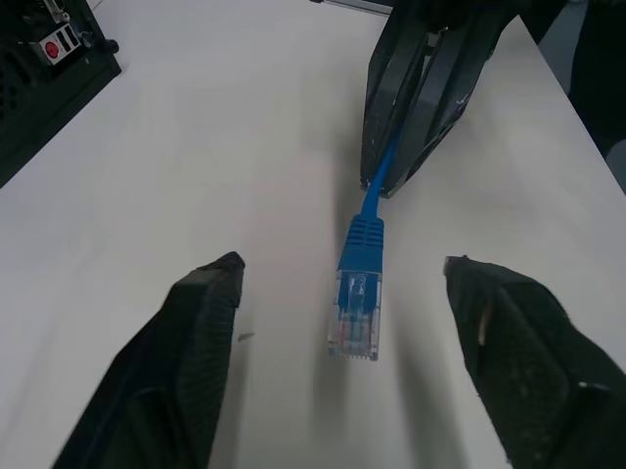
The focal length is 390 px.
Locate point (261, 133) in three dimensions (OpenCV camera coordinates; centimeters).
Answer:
(-3.0, -6.2, 23.1)

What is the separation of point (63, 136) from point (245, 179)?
0.142m

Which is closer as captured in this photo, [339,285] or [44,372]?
[339,285]

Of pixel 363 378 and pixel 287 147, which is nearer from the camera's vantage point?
pixel 363 378

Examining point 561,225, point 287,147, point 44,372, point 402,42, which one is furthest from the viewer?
point 287,147

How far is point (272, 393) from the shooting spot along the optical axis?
0.455ft

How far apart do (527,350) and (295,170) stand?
16.0 cm

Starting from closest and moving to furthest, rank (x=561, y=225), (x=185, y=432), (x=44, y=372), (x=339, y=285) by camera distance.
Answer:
(x=185, y=432) → (x=339, y=285) → (x=44, y=372) → (x=561, y=225)

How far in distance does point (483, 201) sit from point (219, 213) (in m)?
0.129

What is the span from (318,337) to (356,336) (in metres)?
0.060

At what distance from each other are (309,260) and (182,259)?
5.9 cm

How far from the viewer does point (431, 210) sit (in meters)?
0.183

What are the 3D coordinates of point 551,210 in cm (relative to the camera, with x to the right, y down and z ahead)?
(11.2, -1.2, 17.9)

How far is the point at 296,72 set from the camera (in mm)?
269

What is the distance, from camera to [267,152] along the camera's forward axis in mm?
219

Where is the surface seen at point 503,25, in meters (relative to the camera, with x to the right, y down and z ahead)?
(0.062, -0.069, 0.124)

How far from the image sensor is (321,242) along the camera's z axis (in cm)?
17.8

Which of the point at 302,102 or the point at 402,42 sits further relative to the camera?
the point at 302,102

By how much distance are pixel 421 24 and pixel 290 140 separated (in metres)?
0.113

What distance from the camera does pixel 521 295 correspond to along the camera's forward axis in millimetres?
71

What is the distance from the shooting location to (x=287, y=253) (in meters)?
0.176

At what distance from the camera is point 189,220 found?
193mm

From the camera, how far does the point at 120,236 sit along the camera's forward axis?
192 mm
